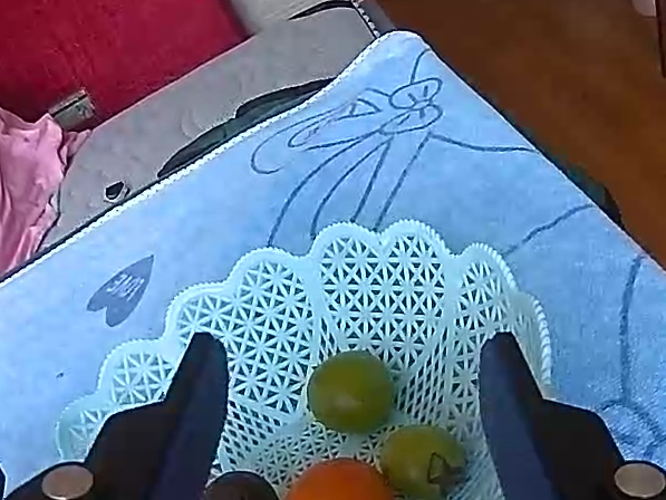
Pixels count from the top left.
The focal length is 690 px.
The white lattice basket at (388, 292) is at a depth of 29.3cm.
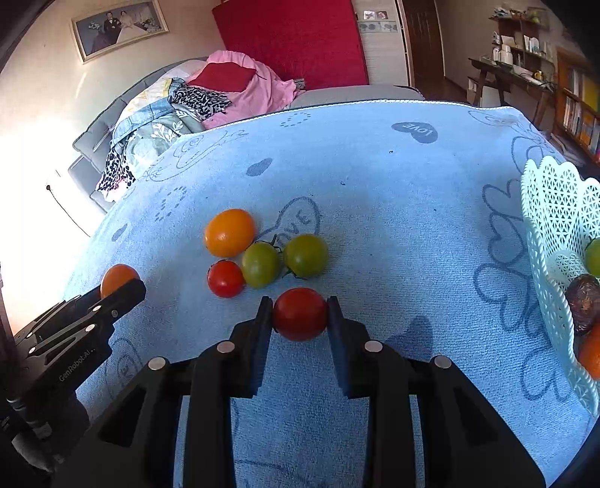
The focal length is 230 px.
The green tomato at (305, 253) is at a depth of 14.6cm.
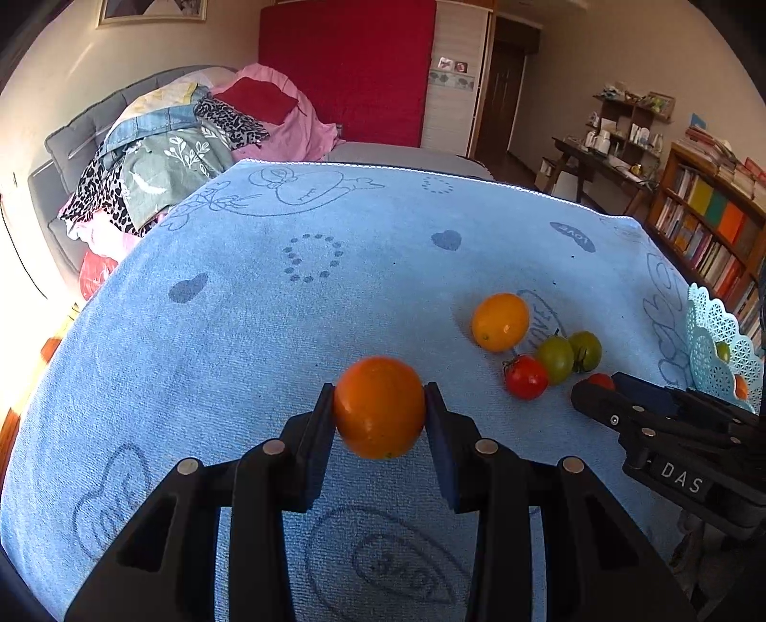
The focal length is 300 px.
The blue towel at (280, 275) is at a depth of 21.8cm.
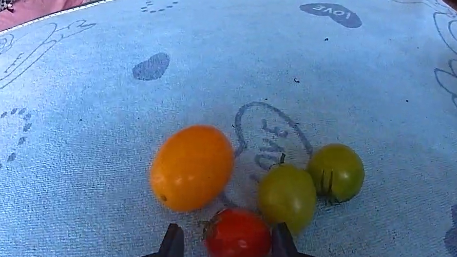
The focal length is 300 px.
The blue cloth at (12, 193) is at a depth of 14.9cm.
